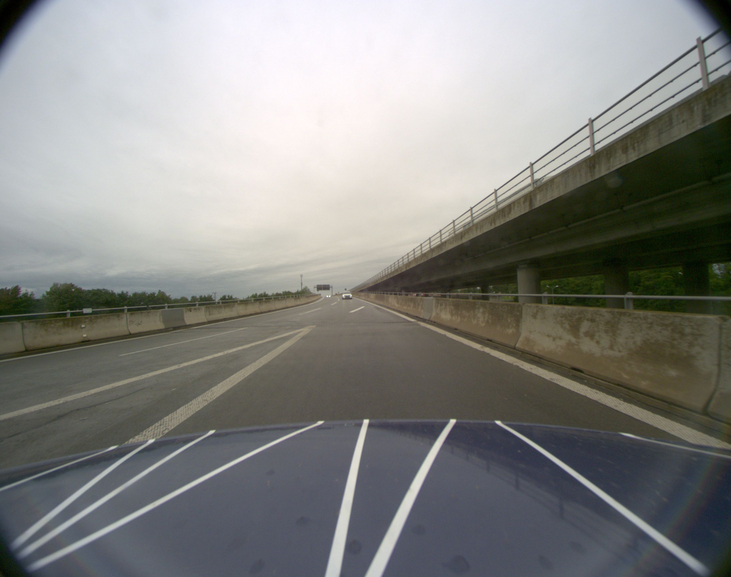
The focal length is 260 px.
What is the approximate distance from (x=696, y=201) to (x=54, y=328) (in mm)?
21463

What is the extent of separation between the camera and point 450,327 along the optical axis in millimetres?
9075

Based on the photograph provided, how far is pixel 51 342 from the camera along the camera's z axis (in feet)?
30.2

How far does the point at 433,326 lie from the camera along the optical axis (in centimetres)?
1066

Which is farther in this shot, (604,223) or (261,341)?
(604,223)

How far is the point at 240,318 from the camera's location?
18.7 m

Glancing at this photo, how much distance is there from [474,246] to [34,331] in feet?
65.3

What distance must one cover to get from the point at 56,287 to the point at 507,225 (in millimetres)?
119774

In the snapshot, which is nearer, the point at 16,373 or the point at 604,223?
the point at 16,373

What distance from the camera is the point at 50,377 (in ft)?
20.0

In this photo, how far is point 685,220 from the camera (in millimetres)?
7908

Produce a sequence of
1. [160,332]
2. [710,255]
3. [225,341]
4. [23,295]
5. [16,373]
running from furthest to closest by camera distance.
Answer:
[23,295] → [710,255] → [160,332] → [225,341] → [16,373]

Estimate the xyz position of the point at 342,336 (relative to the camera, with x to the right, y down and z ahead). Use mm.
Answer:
(-929, 1705, 9712)

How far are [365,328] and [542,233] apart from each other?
9978mm

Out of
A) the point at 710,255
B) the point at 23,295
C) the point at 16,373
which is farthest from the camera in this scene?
the point at 23,295

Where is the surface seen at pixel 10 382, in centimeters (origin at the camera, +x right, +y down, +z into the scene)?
(-817, 208, 587)

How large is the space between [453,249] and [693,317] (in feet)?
64.8

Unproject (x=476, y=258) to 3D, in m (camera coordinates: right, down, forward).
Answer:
(7.39, -2.21, 17.36)

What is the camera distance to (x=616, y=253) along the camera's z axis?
16910 millimetres

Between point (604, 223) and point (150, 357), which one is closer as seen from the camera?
point (150, 357)

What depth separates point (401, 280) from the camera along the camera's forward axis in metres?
42.1

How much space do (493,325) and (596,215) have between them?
7.68 metres

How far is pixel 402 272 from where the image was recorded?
29.8m
